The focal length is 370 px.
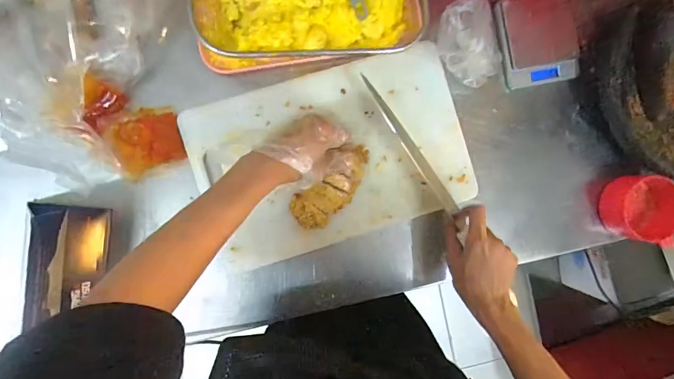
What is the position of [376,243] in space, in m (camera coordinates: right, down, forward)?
(0.056, 0.077, 0.519)

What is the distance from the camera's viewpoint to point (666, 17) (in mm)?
465

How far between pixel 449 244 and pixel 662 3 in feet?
1.332

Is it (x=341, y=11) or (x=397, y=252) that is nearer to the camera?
(x=341, y=11)

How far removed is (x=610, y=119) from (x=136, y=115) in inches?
25.35

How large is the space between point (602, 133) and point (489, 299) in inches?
12.08

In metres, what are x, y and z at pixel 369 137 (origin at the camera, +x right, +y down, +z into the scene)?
(0.046, -0.072, 0.513)

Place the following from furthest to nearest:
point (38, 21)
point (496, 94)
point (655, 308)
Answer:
point (655, 308) > point (496, 94) > point (38, 21)

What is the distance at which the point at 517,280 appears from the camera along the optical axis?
1307 millimetres

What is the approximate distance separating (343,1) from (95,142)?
1.154 ft

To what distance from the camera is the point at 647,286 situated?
109.1 cm

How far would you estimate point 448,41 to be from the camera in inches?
20.19

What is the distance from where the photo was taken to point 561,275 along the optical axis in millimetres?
1299

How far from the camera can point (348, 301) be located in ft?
1.709

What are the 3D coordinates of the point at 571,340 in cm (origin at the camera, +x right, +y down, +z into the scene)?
(82.4, 53.1, 130.6)

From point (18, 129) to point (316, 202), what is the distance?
342mm

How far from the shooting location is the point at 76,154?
441 millimetres

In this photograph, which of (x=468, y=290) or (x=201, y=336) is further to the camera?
(x=201, y=336)

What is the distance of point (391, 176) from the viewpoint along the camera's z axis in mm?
512

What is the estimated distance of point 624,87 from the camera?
1.665ft

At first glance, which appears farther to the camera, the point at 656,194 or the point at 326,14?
the point at 656,194

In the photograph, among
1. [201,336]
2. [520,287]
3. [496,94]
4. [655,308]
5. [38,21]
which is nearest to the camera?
[38,21]

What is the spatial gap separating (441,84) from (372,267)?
0.275m
